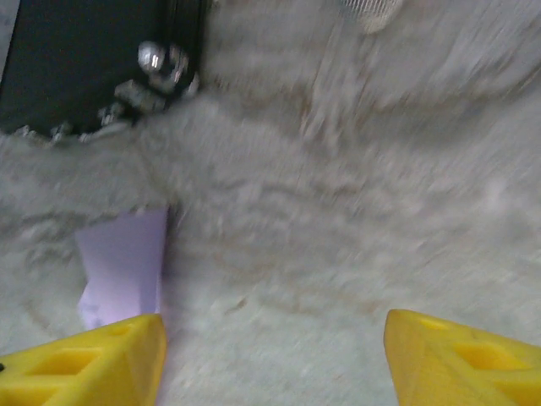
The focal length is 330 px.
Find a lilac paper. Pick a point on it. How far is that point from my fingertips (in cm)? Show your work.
Where the fingertips would meet: pixel (275, 328), depth ≈ 9.3 cm
Lilac paper: pixel (121, 249), depth ≈ 29.5 cm
Forward = object depth - fingertip depth = 29.5 - 9.3 = 20.2 cm
Right of the fingertips ≈ -13.6 cm
Down from the fingertips ≈ 0.6 cm
Total distance = √(forward² + right² + down²) = √(20.2² + (-13.6)² + 0.6²) = 24.4 cm
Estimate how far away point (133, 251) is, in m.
0.297
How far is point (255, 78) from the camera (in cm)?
29.5
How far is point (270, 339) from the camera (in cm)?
24.0
